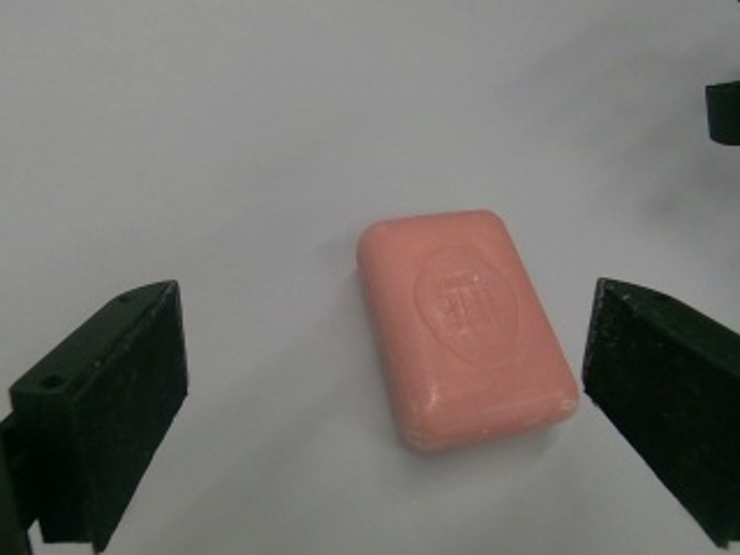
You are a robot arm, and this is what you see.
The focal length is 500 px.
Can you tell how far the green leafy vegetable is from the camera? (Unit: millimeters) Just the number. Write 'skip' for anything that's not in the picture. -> skip
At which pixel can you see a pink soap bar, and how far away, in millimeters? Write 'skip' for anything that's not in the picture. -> [465, 322], 153 mm
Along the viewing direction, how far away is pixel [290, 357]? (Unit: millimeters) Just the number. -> 171
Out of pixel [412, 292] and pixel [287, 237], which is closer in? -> pixel [412, 292]
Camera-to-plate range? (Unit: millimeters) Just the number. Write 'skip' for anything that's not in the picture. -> skip
